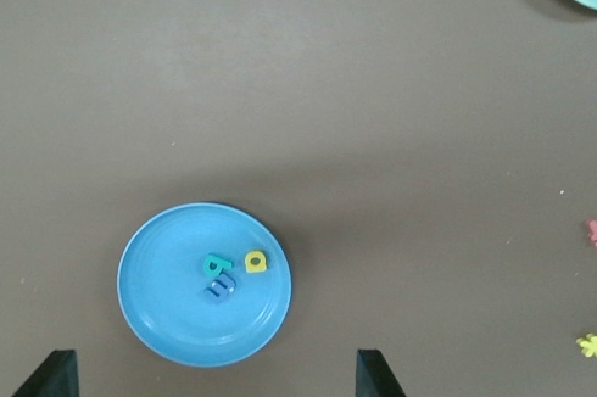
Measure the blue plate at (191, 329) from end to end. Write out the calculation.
True size ≈ 19.7 cm
Edges: (117, 284), (290, 284)
Apparent size = 290 - 117 = 173 px
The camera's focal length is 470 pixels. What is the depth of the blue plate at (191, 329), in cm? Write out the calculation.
Depth = focal length × true size / apparent size = 470 × 19.7 / 173 = 53.5 cm
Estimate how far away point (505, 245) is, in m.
0.557
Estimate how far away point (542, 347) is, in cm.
58.1
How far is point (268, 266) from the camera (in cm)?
55.1
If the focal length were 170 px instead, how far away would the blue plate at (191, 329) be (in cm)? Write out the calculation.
Depth = focal length × true size / apparent size = 170 × 19.7 / 173 = 19.4 cm
